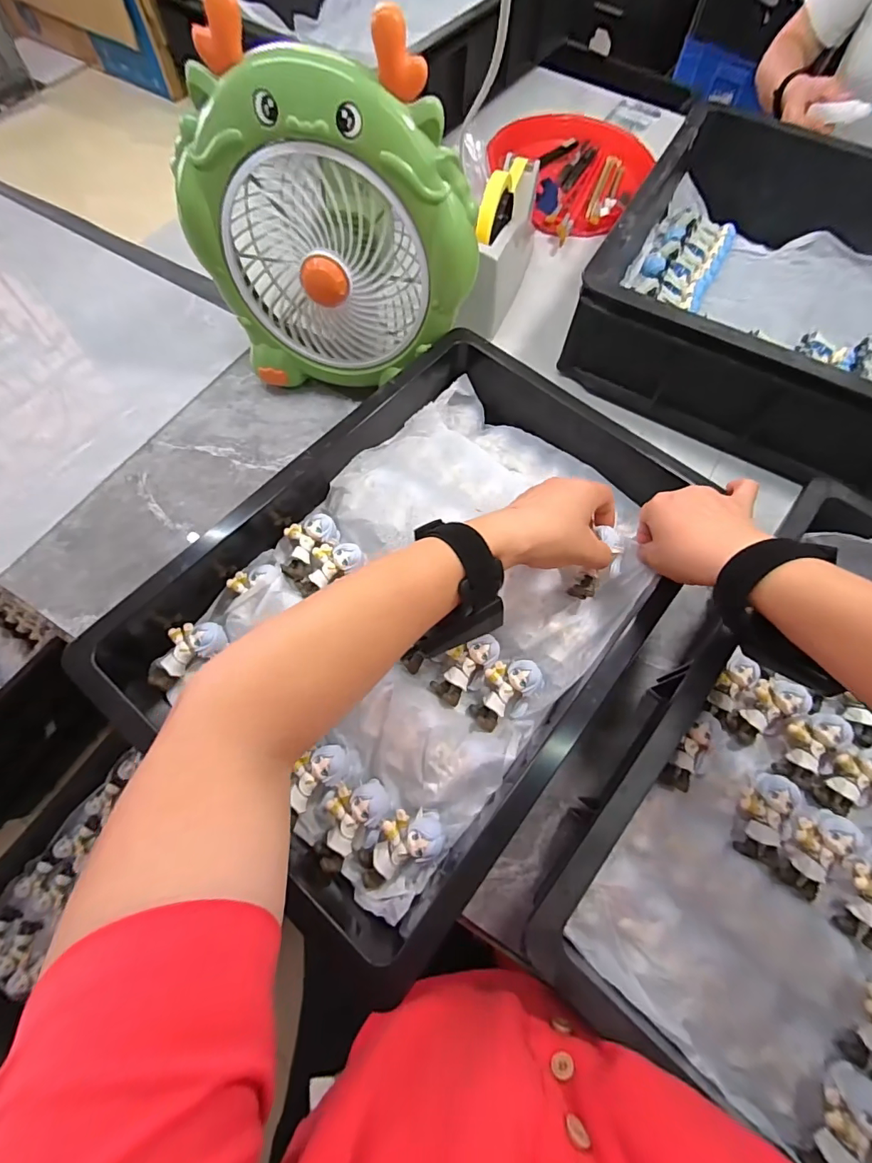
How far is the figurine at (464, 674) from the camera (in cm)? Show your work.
Edges: (492, 635), (436, 695)
Actual span ≈ 6.6 cm
Span in the image = √((492 − 436)² + (695 − 635)²) = 82 px
Focal length ≈ 460 px
Distance = focal length × actual span / span in the image = 460 × 6.6 / 82 = 37.0 cm
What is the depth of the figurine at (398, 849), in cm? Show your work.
Edges: (362, 874), (443, 832)
Actual span ≈ 6.3 cm
Span in the image = √((443 − 362)² + (874 − 832)²) = 91 px
Distance = focal length × actual span / span in the image = 460 × 6.3 / 91 = 31.8 cm
